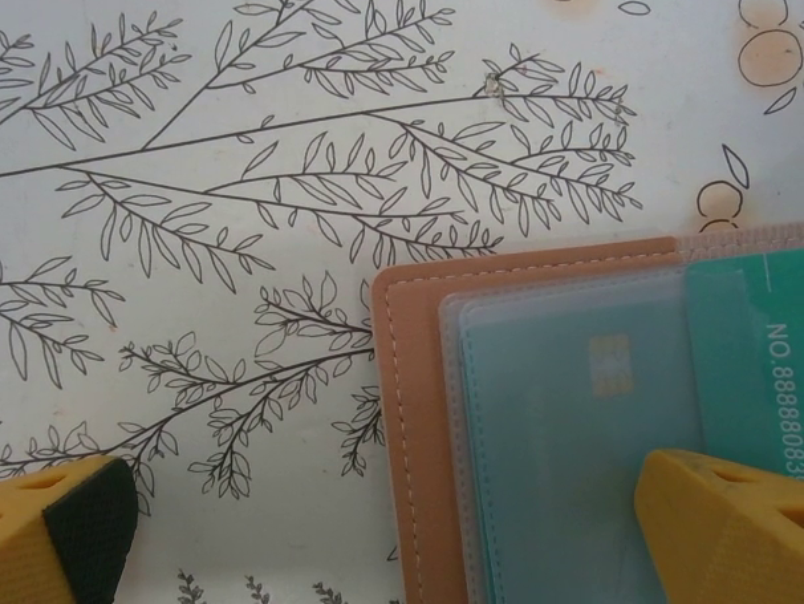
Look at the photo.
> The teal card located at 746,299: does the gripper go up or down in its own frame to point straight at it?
Up.
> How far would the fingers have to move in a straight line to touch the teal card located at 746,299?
Roughly 7.2 cm.
